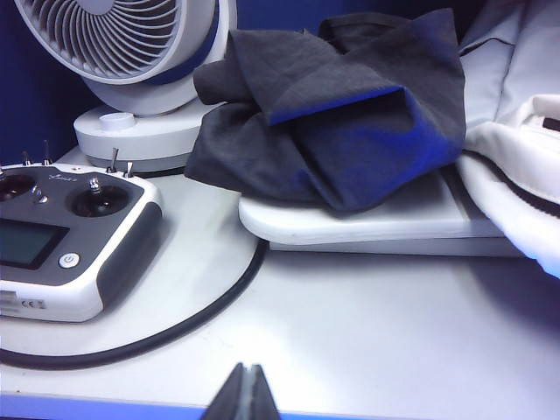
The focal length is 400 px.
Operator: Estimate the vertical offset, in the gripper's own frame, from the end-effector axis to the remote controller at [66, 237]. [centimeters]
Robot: Down 8.5 centimeters.
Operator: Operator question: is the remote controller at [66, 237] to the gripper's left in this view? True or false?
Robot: True
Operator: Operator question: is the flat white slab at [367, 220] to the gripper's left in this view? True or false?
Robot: False
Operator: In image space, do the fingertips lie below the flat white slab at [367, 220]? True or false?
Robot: True.
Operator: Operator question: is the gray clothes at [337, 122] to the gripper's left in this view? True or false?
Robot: False
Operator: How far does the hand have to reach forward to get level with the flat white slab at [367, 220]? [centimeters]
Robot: 19.4 centimeters.
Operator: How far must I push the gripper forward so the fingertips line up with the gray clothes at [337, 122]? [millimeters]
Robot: Approx. 210 millimeters.
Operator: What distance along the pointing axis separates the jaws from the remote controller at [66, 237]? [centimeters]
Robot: Roughly 18.9 centimeters.
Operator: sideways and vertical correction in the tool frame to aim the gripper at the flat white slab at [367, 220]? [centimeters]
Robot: Right 6.8 centimeters and down 7.1 centimeters.
